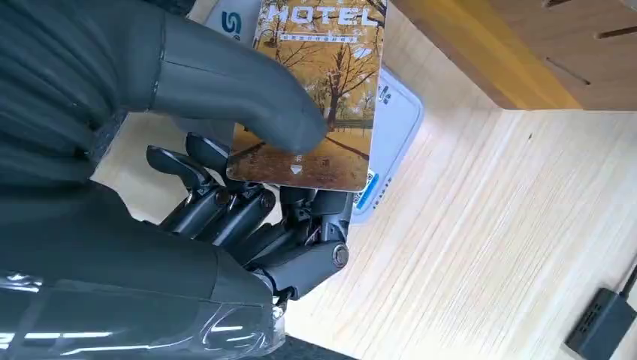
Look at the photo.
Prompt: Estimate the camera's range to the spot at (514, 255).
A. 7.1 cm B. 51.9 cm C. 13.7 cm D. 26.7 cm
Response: D.

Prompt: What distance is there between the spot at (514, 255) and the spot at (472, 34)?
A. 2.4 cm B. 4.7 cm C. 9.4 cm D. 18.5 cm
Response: D.

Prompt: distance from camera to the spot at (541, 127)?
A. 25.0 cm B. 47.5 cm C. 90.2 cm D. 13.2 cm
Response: A.

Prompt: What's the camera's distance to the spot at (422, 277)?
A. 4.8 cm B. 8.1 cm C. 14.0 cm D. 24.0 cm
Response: D.

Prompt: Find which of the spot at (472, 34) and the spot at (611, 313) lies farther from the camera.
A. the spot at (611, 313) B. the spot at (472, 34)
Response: A.

